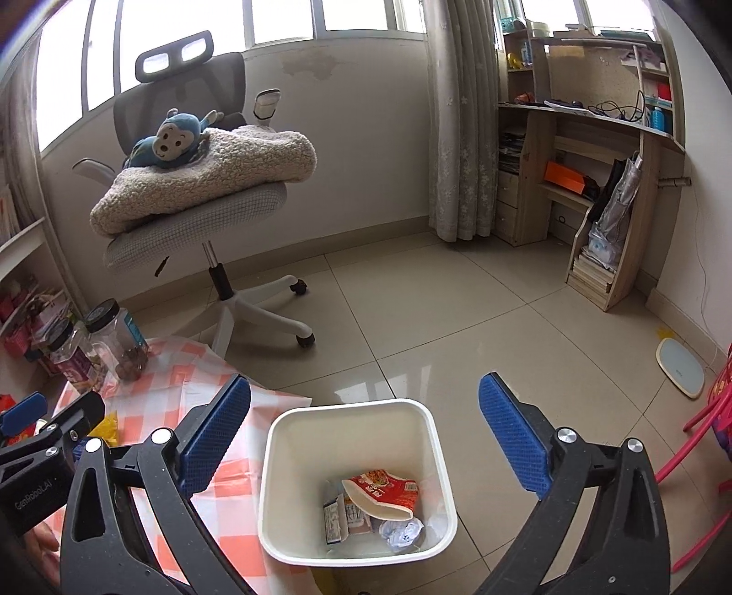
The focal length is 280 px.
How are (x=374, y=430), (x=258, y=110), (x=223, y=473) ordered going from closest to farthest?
(x=223, y=473)
(x=374, y=430)
(x=258, y=110)

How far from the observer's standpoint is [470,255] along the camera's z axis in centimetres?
127.2

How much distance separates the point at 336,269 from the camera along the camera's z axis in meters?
1.293

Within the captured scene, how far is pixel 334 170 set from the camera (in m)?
1.247

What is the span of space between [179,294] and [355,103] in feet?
4.314

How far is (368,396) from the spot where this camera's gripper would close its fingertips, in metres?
0.626

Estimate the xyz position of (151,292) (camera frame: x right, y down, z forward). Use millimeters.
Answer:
(-1164, -36, 1204)

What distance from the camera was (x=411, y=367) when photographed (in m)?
0.782

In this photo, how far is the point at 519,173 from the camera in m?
1.099

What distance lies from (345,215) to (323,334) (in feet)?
2.319

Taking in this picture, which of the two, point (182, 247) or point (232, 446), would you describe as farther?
point (182, 247)

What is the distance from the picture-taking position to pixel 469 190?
1.163 meters

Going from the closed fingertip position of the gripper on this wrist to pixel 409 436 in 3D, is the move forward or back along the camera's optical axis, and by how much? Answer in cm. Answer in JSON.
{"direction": "forward", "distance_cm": 27.1}

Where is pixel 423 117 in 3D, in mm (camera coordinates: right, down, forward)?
(296, -934, 1211)

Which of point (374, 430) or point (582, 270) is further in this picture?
point (582, 270)

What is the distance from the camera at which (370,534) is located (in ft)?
1.305

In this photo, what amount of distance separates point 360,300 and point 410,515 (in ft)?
2.586

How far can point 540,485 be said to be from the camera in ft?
0.184

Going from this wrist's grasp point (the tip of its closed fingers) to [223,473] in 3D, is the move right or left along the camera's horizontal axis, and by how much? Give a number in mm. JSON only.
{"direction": "left", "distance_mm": 197}

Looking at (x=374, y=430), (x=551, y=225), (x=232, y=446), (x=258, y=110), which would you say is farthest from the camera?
(x=551, y=225)

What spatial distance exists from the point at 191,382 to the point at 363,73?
1.380 meters

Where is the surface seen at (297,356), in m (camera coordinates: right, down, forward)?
(-0.216, 0.179, 0.859)

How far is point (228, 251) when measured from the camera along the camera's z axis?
4.199ft

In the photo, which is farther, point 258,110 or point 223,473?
point 258,110

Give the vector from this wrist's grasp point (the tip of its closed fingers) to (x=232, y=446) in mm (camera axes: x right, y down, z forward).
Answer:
(-196, 177, 208)

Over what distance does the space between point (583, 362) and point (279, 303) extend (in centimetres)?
113.2

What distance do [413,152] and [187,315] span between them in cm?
137.2
